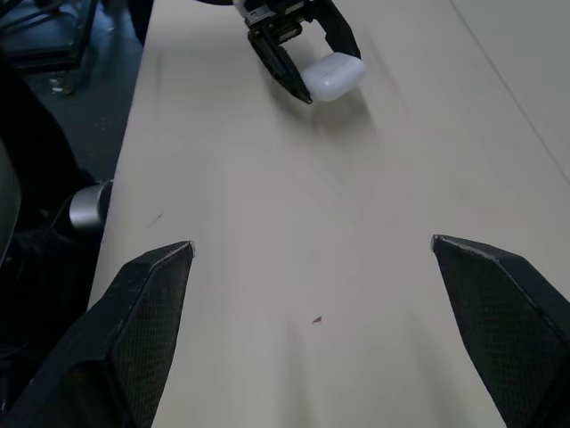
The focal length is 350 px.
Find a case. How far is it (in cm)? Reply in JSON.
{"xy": [336, 75], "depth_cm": 28.0}
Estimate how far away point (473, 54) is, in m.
0.375
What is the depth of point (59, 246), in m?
0.369
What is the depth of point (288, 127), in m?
0.319
